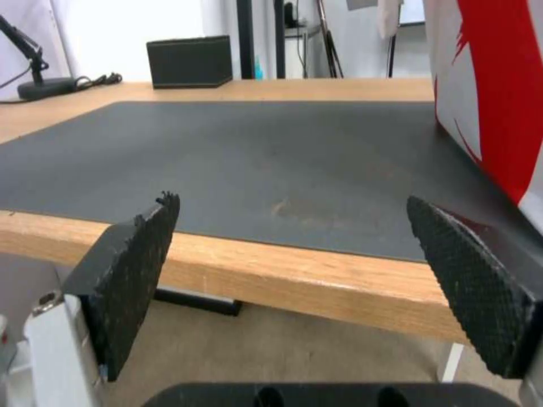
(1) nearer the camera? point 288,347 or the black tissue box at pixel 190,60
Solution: the black tissue box at pixel 190,60
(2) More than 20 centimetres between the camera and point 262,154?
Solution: yes
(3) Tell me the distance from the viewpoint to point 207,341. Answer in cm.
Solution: 115.3 centimetres
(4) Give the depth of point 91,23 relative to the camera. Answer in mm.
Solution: 903 millimetres
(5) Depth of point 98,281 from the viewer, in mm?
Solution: 77 millimetres
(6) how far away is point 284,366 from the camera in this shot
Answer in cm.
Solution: 105.2 centimetres
